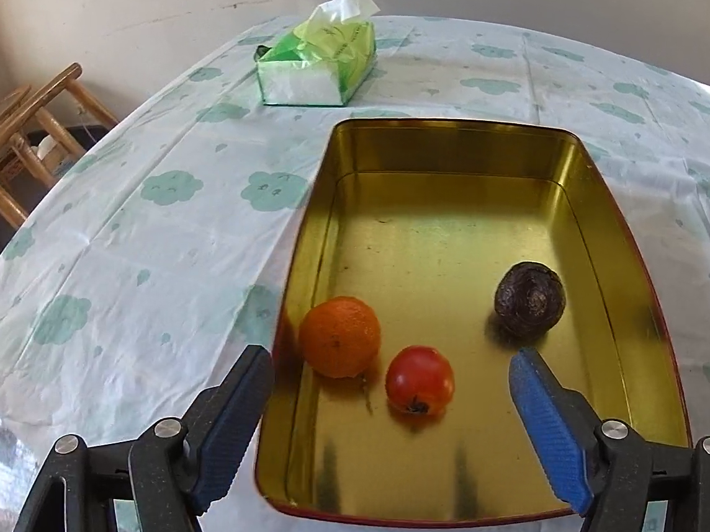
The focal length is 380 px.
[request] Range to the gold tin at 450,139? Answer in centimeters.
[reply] It's about 25.8 cm away.
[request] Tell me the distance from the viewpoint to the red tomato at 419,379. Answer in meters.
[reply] About 0.155 m from the camera.
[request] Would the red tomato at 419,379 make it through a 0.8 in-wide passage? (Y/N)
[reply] N
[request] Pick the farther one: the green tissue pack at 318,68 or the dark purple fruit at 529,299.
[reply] The green tissue pack, it's more distant.
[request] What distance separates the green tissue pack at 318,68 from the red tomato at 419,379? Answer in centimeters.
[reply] Close to 29.9 cm.
